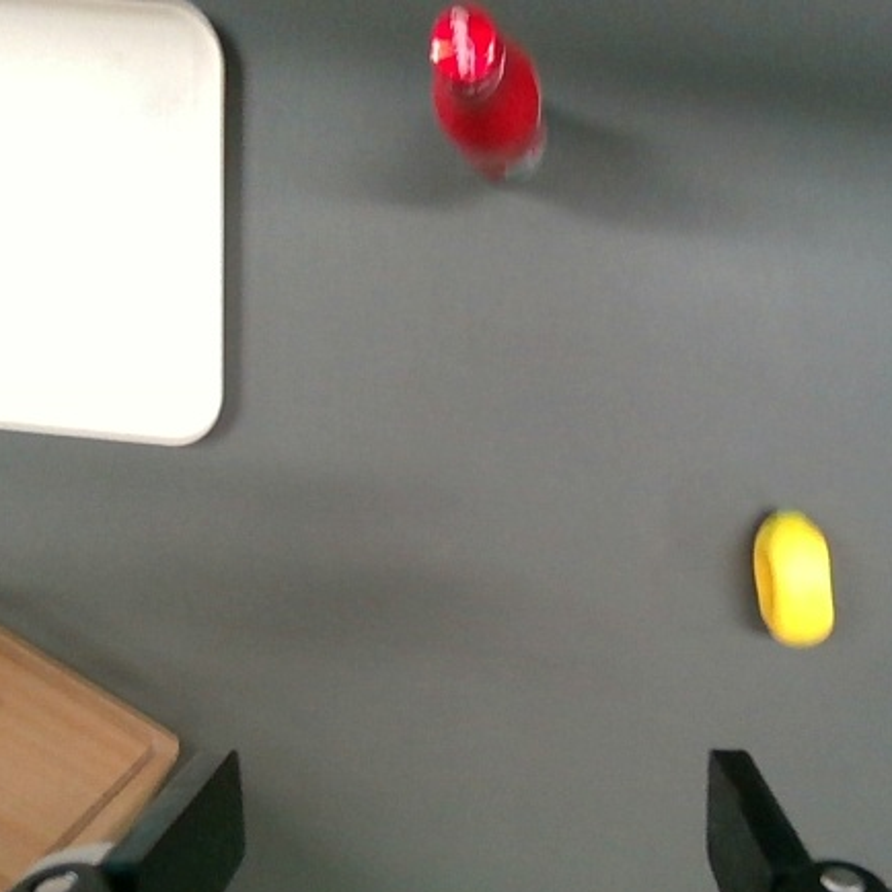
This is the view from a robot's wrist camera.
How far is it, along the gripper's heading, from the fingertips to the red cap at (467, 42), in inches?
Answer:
7.4
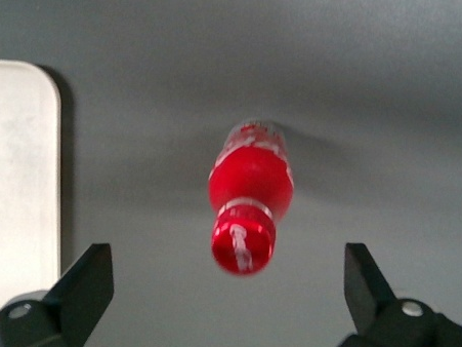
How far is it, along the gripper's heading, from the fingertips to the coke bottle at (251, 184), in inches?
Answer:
2.0
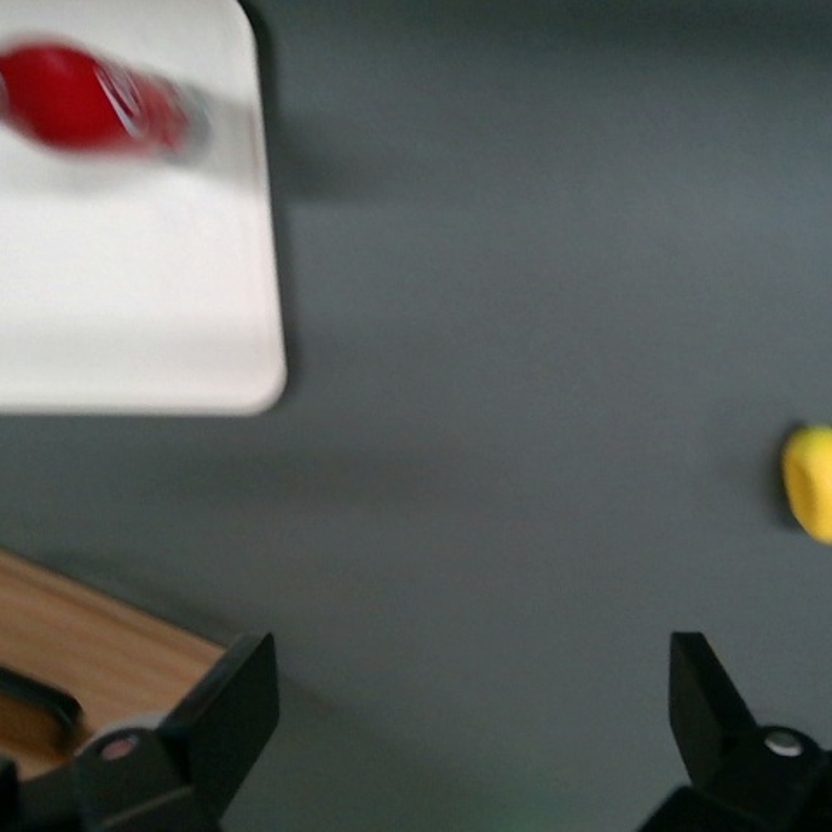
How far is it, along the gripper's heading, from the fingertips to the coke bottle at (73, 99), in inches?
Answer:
6.4
